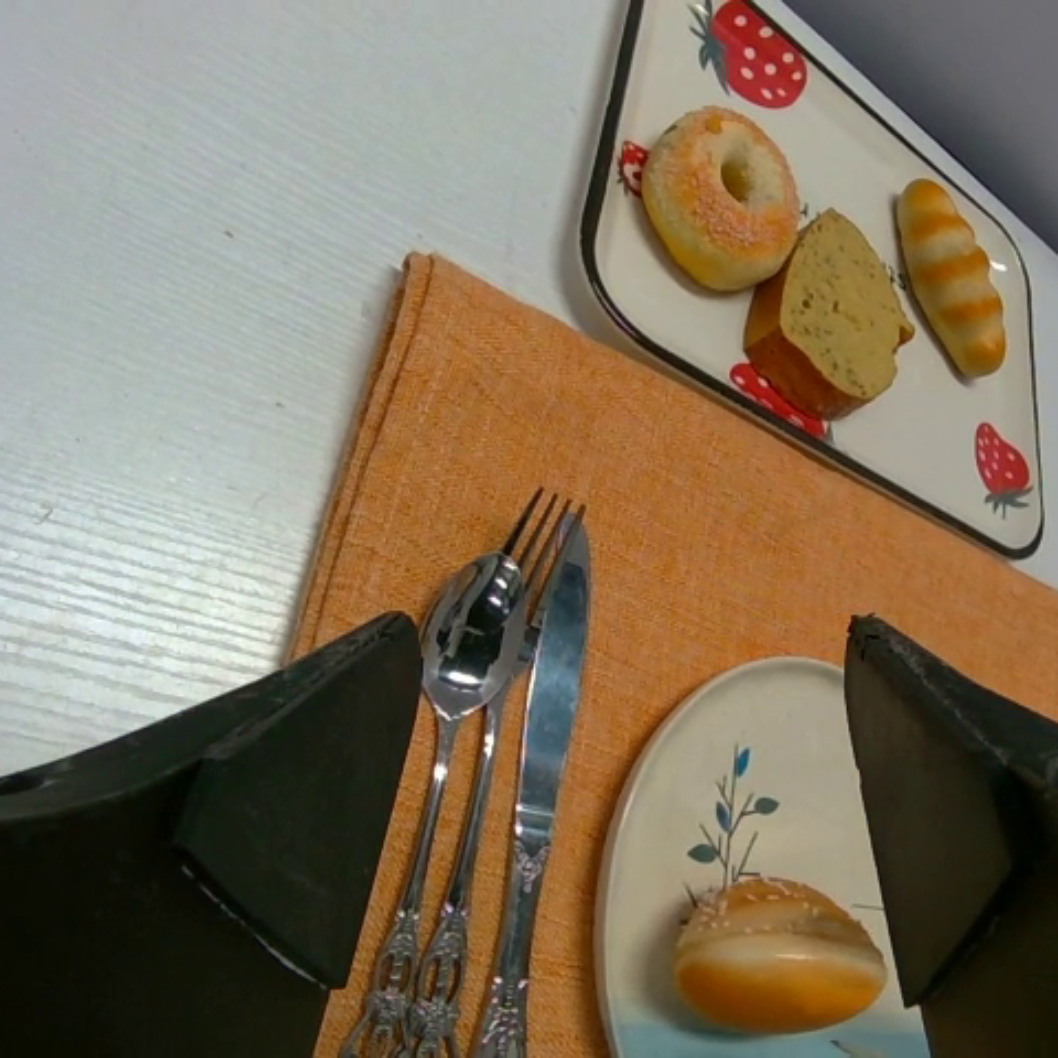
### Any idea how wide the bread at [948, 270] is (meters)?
0.048 meters

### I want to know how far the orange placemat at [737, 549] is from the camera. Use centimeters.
38.2 centimeters

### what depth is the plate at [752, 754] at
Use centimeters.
35.4 centimeters

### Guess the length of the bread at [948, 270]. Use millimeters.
129 millimeters

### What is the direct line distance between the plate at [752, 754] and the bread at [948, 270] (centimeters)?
33.9 centimeters

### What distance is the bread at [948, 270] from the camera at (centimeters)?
53.0 centimeters

